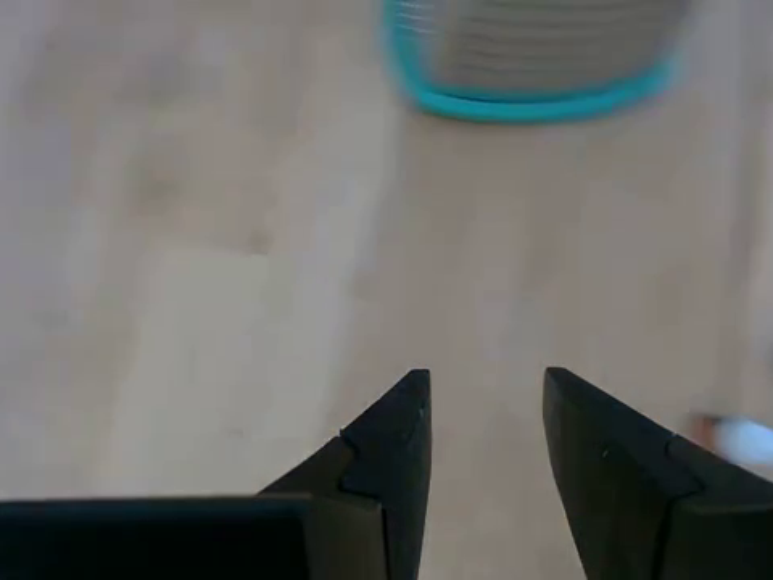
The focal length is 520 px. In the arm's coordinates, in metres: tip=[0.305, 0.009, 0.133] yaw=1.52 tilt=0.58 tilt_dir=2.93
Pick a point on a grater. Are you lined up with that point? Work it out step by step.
Grater: pixel (512, 62)
Going straight down, the gripper lands at: (427, 402)
Error right in the image ≈ 0.035 m
Error up in the image ≈ 0.151 m
Image right, in the arm's axes = (cos(yaw), sin(yaw)) = (cos(1.52), sin(1.52)) = (0.051, 0.999)
Image up, in the arm's axes = (-sin(yaw), cos(yaw)) = (-0.999, 0.051)
Move = error right · image right + error up · image up = 0.035 · (0.051, 0.999) + 0.151 · (-0.999, 0.051) = (-0.149, 0.043) m
Target = tip + move = (0.305, 0.009) + (-0.149, 0.043) = (0.156, 0.052) m
Distance to move = √((-0.149)² + 0.043²) = 0.155 m
Lined up (within 0.02 m)? 0.155 ≥ 0.02, so no
